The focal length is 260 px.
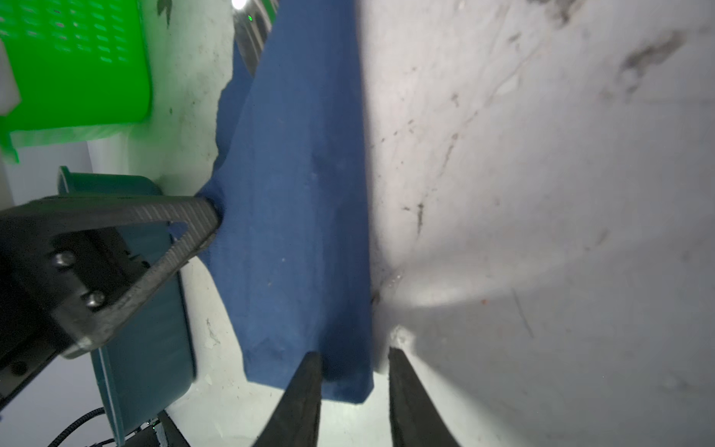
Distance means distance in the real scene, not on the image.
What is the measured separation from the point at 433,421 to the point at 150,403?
0.291 metres

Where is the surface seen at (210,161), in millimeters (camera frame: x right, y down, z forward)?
(-107, -42, 183)

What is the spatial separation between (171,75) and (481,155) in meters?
0.245

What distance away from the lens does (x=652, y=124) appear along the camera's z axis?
57 millimetres

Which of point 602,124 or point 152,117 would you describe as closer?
point 602,124

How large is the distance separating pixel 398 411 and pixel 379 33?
0.366ft

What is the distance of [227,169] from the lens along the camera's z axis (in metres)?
0.129

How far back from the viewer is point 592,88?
61mm

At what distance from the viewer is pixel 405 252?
0.322 ft

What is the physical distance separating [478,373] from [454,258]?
0.122 ft

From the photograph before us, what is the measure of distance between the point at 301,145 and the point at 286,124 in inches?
0.42

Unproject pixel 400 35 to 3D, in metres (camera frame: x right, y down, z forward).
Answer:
(0.014, -0.059, 0.085)

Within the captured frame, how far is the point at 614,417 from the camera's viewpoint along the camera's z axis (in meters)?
0.069

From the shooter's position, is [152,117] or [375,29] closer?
[375,29]

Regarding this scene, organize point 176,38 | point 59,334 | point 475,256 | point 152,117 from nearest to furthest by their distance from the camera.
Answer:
1. point 475,256
2. point 59,334
3. point 176,38
4. point 152,117

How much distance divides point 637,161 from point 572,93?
0.020 meters

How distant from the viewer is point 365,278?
101mm

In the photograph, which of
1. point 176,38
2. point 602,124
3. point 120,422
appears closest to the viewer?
point 602,124

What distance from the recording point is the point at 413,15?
8.1 cm

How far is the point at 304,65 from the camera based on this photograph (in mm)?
93

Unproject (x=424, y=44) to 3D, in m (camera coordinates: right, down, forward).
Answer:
(0.021, -0.053, 0.081)

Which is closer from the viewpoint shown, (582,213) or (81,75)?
(582,213)

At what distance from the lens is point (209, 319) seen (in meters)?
0.230
